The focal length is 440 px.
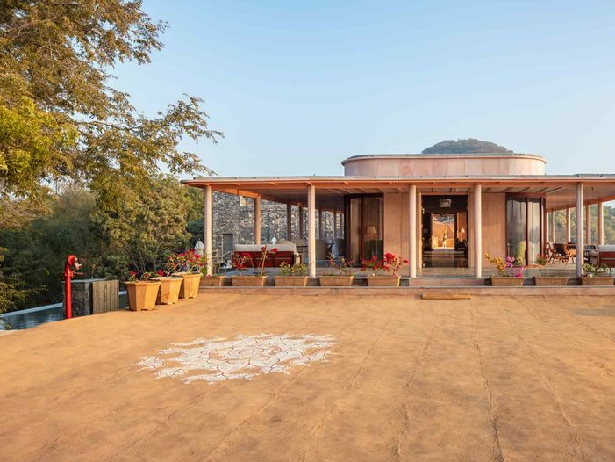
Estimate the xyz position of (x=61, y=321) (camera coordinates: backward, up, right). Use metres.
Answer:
(-8.65, -1.55, -4.01)

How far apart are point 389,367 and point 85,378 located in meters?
3.10

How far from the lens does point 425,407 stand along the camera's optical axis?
11.7 feet

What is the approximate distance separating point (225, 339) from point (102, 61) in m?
8.52

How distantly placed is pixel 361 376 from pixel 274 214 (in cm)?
4541

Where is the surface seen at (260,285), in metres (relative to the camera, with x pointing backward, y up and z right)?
(-11.74, -1.39, -1.05)

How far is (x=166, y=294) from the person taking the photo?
400 inches

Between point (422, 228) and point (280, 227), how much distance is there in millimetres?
32192

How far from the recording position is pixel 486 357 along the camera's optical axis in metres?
4.89

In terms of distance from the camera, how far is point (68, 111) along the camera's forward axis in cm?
1179

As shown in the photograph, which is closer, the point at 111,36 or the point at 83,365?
the point at 83,365

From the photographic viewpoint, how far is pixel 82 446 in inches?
134

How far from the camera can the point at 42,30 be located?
31.5 ft

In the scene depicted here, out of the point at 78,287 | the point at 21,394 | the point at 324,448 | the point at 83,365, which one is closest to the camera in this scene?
the point at 324,448

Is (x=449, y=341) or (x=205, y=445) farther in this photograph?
(x=449, y=341)

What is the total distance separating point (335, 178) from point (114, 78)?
6.48 metres

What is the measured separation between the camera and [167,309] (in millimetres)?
9656

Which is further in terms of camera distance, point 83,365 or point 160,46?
point 160,46

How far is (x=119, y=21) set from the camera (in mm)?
11080

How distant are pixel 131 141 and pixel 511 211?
35.7 ft

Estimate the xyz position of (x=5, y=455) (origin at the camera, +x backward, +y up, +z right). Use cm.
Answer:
(-340, -147, -190)

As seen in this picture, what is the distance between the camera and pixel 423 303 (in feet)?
30.0

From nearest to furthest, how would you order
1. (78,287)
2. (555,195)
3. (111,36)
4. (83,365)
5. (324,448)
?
1. (324,448)
2. (83,365)
3. (78,287)
4. (111,36)
5. (555,195)
